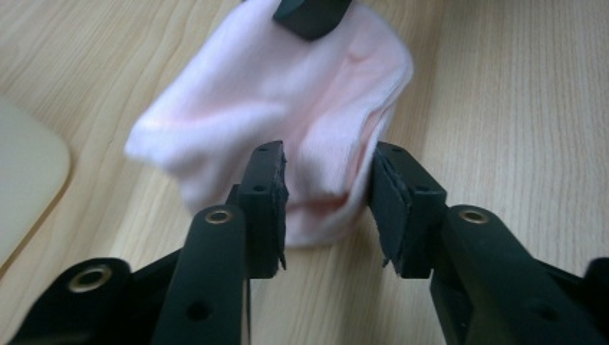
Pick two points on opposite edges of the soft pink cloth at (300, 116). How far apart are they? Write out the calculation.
True size ~ 5.9 cm
Opposite edges: (181, 73), (375, 144)
Size in the image = sqrt((375 - 181)**2 + (144 - 73)**2) = 207 px
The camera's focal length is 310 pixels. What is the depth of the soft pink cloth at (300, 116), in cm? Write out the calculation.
Distance = focal length * true size / size in the image = 310 * 5.9 / 207 = 8.8 cm
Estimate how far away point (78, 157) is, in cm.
16.0
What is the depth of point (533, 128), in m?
0.13
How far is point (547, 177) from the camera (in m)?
0.12
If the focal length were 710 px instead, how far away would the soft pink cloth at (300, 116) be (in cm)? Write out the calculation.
Distance = focal length * true size / size in the image = 710 * 5.9 / 207 = 20.2 cm
